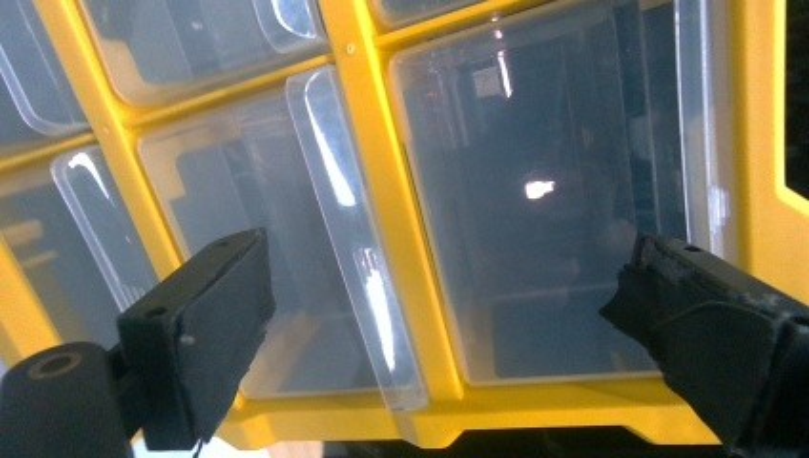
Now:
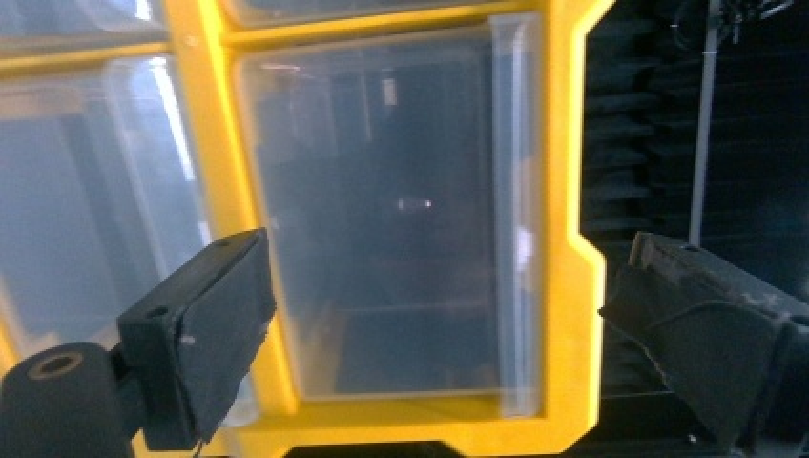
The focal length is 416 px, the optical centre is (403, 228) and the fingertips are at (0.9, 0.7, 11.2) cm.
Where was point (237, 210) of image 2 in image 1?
[399, 202]
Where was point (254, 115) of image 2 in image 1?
[409, 110]
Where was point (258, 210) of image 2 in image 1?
[417, 200]
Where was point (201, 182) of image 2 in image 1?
[365, 178]
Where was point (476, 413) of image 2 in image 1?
[658, 396]
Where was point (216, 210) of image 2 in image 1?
[380, 204]
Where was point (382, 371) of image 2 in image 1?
[547, 354]
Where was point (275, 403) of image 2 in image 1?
[443, 388]
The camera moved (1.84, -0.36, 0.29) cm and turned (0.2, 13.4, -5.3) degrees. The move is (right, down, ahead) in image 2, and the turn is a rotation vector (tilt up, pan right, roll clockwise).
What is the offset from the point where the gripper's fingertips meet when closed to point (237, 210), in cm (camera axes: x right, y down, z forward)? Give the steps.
Match in image 1: (399, 202)
Lens distortion: small
With the camera's turn undone = (399, 202) rotated by (-0.2, -13.4, 5.3) degrees = (302, 198)
Parallax in x = 302 - 237 = 65 px
Pixels from centre = 302 - 403 = -101 px
Depth = (focal length * move right - pixels from centre * move ahead) / parallax = (416 * 1.84 - (-101) * 0.29) / 65 = (765.44 - (-29.29)) / 65 = 794.73 / 65 = 12.2 cm
Right of the camera = (x - centre x) * depth / focal length = (237 - 403) * 12.2 / 416 = -4.9 cm
Down from the camera = (y - centre y) * depth / focal length = (210 - 228) * 12.2 / 416 = -0.5 cm
From the fingertips = (right, down, depth) - fingertips = (-4.9, -0.5, 12.2) - (0.9, 0.7, 11.2) = (-5.8, -1.2, 1.0) cm
Between the fingers? no
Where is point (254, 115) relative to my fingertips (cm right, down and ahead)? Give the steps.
Match in image 1: (409, 110)
Lens distortion: small
With the camera's turn undone = (409, 110) rotated by (-0.2, -13.4, 5.3) degrees = (322, 106)
Parallax in x = 322 - 254 = 68 px
Pixels from centre = 322 - 403 = -81 px
Depth = (focal length * move right - pixels from centre * move ahead) / parallax = (416 * 1.84 - (-81) * 0.29) / 68 = (765.44 - (-23.49)) / 68 = 788.93 / 68 = 11.6 cm
Right of the camera = (x - centre x) * depth / focal length = (254 - 403) * 11.6 / 416 = -4.2 cm
Down from the camera = (y - centre y) * depth / focal length = (115 - 228) * 11.6 / 416 = -3.2 cm
From the fingertips = (right, down, depth) - fingertips = (-4.2, -3.2, 11.6) - (0.9, 0.7, 11.2) = (-5.1, -3.9, 0.4) cm
Between the fingers? no
